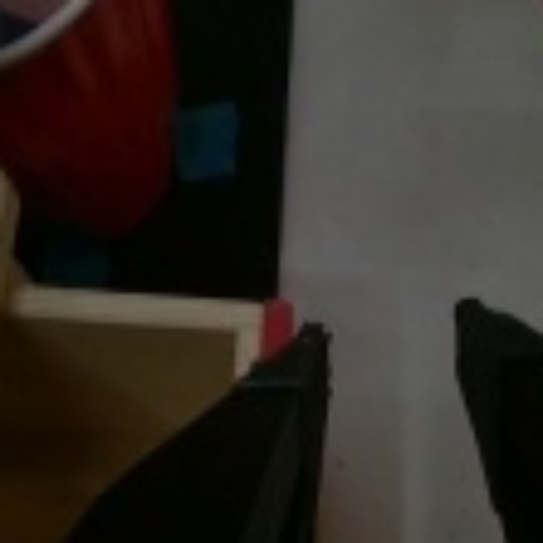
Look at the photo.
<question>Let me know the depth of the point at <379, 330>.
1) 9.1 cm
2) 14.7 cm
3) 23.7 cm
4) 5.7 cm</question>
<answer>3)</answer>
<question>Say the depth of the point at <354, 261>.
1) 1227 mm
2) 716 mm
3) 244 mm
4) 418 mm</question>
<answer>3)</answer>
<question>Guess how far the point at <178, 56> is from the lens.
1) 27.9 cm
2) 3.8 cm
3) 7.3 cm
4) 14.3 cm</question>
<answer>1)</answer>
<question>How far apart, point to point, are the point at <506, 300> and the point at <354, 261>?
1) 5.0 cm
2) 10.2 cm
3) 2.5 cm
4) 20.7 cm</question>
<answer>1)</answer>
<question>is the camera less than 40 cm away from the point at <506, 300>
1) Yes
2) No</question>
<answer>1)</answer>
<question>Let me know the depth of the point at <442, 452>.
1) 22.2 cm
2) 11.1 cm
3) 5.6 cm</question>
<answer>1)</answer>
